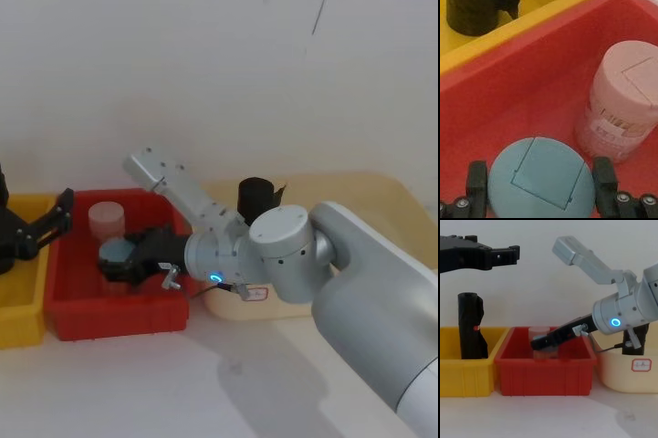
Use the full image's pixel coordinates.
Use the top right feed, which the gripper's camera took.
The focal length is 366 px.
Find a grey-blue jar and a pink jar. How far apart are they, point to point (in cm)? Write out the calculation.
Grey-blue jar: at (542, 189), depth ~ 15.9 cm
Pink jar: at (631, 104), depth ~ 19.9 cm
Offset in the image plane ~ 6.2 cm
Depth offset = 19.9 - 15.9 = 4.0 cm
Distance = sqrt(offset in the image plane**2 + depth offset**2) = sqrt(6.2**2 + 4.0**2) = 7.4 cm
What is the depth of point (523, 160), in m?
0.166
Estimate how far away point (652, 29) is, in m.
0.262
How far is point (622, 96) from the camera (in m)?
0.200
